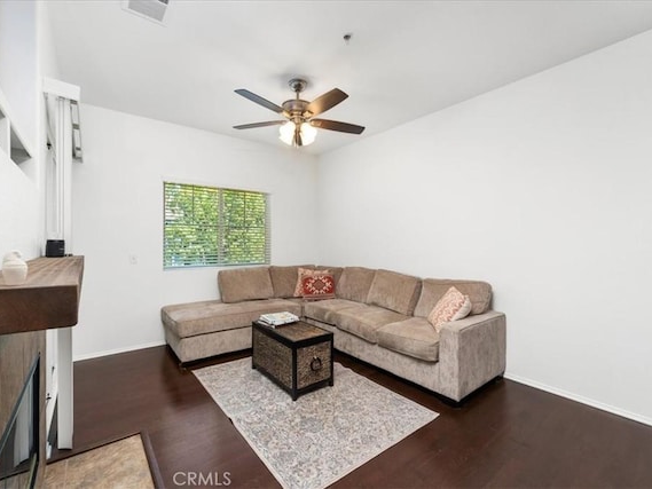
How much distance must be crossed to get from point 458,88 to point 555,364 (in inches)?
106

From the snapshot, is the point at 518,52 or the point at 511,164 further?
the point at 511,164

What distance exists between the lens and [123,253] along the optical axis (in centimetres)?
360

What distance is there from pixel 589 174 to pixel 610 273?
2.63ft

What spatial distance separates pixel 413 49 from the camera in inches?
96.5

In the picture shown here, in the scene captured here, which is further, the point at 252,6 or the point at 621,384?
the point at 621,384

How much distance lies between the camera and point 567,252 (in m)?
2.65

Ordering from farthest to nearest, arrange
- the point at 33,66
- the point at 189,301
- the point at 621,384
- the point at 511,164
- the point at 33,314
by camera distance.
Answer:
the point at 189,301 > the point at 511,164 > the point at 621,384 > the point at 33,66 > the point at 33,314

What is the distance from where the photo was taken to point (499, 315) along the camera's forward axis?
2.93 meters

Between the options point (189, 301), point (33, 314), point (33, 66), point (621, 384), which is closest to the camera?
point (33, 314)

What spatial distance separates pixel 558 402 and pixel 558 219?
4.99 feet

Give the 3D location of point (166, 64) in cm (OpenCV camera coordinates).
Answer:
(-136, -154, 265)

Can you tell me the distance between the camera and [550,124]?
9.02 feet

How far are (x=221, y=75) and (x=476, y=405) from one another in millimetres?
3556

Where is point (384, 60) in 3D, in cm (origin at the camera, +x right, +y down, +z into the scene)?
(48, -153, 258)

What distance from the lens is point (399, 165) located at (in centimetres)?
407

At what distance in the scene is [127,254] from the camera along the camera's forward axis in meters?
3.63

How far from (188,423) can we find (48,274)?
6.26 feet

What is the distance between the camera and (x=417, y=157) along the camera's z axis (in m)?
3.84

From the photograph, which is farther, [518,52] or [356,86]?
[356,86]

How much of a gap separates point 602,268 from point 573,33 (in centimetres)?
178

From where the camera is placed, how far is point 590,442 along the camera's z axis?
6.76 ft

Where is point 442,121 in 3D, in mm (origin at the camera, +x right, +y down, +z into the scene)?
(1330, -1396, 3554)
